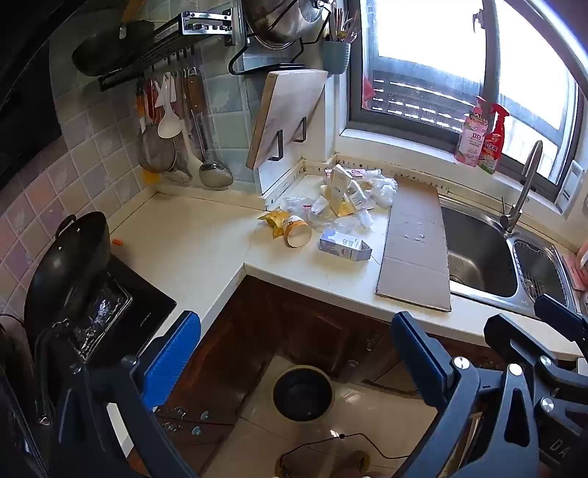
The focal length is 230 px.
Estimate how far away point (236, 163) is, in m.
0.557
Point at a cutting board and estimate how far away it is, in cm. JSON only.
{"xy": [286, 114], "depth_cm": 44.9}
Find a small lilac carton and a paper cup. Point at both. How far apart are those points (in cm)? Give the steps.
Small lilac carton: at (344, 245), depth ≈ 46.1 cm
Paper cup: at (298, 230), depth ≈ 49.1 cm
Difference across the image ≈ 10.0 cm
Depth difference = 49.1 − 46.1 = 3.0 cm
Distance = √(difference across the image² + depth difference²) = √(10.0² + 3.0²) = 10.4 cm
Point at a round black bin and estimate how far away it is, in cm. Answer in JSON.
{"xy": [303, 393], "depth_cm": 88.2}
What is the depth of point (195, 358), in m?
0.433
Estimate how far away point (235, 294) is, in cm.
52.3
